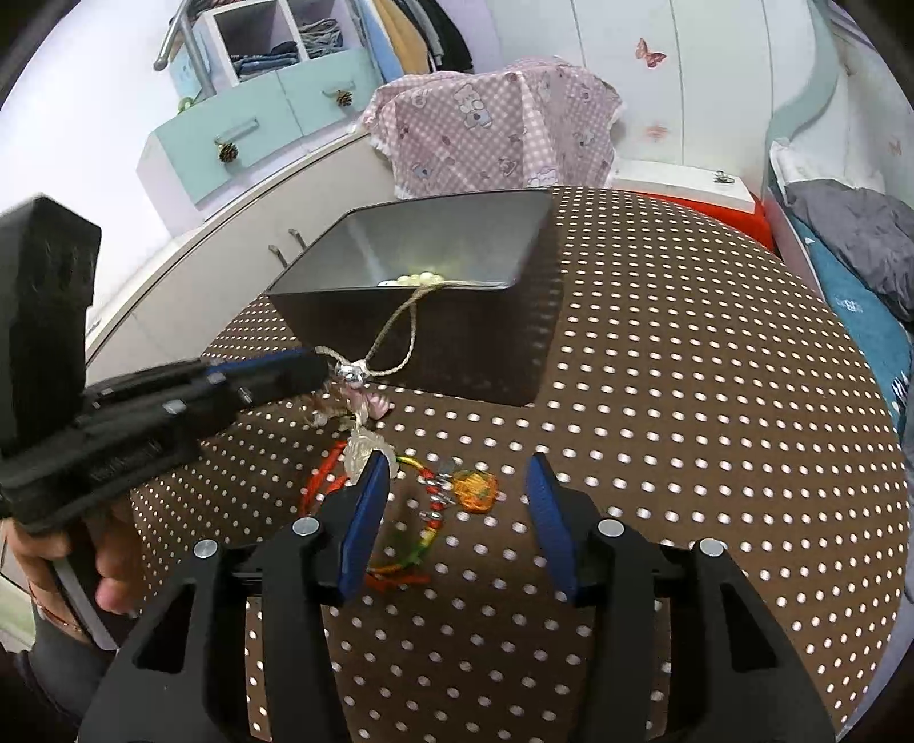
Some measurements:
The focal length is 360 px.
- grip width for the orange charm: 1.8 centimeters
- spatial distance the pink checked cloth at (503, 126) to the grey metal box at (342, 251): 73.7 centimeters
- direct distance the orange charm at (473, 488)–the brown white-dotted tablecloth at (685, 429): 9.7 centimeters
